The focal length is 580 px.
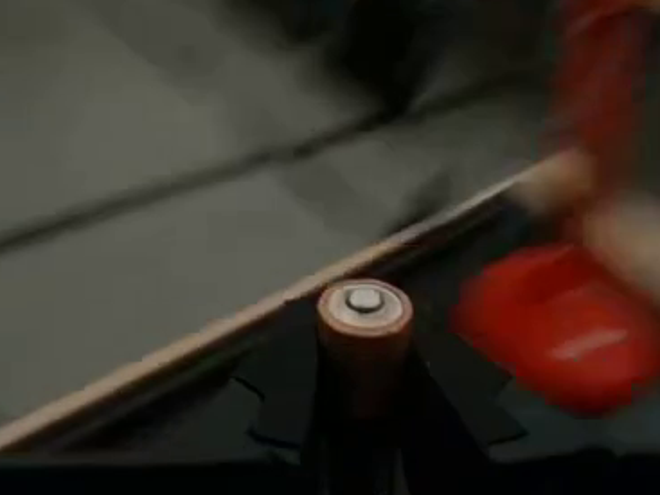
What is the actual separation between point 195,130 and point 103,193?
1.781ft

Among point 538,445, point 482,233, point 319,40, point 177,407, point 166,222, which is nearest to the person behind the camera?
point 538,445

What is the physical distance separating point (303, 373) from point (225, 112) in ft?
8.096

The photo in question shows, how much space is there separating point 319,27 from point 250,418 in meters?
2.644

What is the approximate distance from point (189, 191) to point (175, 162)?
15.2cm

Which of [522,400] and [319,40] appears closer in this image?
[522,400]

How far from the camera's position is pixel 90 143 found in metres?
2.039

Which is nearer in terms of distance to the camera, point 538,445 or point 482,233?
point 538,445

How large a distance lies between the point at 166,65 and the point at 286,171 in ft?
2.819

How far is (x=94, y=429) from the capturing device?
35.8 centimetres

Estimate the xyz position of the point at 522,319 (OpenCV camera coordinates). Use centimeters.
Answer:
(14.2, 5.3, 44.6)

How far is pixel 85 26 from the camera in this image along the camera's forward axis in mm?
2711

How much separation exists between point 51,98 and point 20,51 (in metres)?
0.413

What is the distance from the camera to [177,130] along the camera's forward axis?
2.238 m

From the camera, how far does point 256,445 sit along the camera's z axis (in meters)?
0.058

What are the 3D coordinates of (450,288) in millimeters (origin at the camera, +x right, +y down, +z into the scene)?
(104, 36, 520)

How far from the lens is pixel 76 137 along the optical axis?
2046 mm

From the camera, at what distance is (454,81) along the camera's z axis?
3.043 m

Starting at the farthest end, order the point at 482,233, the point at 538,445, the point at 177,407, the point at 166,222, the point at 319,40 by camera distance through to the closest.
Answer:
the point at 319,40 > the point at 166,222 > the point at 482,233 > the point at 177,407 > the point at 538,445

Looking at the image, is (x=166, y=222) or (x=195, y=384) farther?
(x=166, y=222)

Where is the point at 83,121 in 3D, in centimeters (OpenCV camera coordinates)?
(-93.7, -47.8, 213.3)

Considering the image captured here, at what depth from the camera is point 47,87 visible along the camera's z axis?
224.0 cm

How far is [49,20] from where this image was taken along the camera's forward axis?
8.708ft
